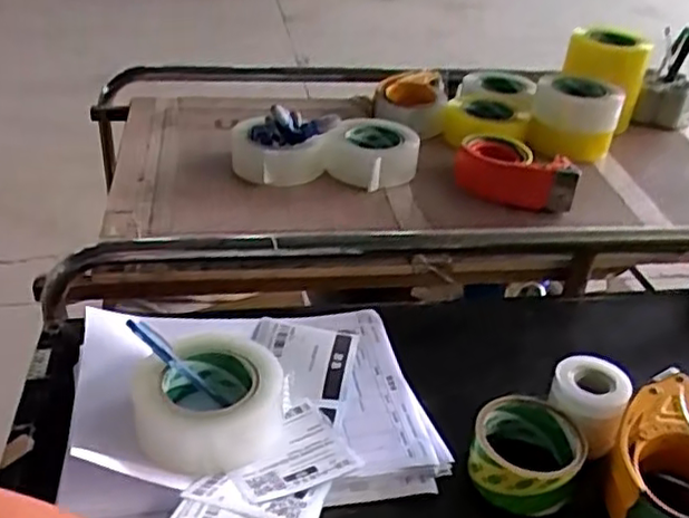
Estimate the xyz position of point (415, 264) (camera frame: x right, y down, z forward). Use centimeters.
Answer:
(7.9, 0.6, 80.9)

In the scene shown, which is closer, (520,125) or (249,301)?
(249,301)

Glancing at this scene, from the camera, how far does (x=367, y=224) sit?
91.0cm

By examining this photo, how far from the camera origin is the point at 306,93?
122.0 cm

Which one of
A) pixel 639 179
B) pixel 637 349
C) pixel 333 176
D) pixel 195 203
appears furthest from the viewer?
pixel 639 179

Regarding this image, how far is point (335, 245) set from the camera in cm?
75.7

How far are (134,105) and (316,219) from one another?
0.470 meters

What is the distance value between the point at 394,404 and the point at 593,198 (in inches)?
18.64

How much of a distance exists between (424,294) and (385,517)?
12.73 inches

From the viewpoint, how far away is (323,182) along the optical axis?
960 mm

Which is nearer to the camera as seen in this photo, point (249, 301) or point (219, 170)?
point (249, 301)

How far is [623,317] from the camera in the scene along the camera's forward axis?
824mm

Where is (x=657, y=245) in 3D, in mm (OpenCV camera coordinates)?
(366, -16, 843)

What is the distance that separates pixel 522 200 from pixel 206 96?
1.855 feet

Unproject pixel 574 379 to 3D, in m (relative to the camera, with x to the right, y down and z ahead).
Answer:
(0.198, 0.103, 0.621)

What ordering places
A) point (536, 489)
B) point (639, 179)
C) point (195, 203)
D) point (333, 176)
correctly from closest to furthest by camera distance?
1. point (536, 489)
2. point (195, 203)
3. point (333, 176)
4. point (639, 179)

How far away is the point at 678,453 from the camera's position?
564 millimetres

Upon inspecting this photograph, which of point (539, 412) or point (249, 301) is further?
point (249, 301)

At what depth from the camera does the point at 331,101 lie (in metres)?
1.243

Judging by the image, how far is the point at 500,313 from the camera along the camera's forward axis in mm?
779

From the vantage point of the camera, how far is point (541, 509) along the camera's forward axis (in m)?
0.570

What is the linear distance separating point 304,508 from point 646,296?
538 mm

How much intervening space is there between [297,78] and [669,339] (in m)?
0.711
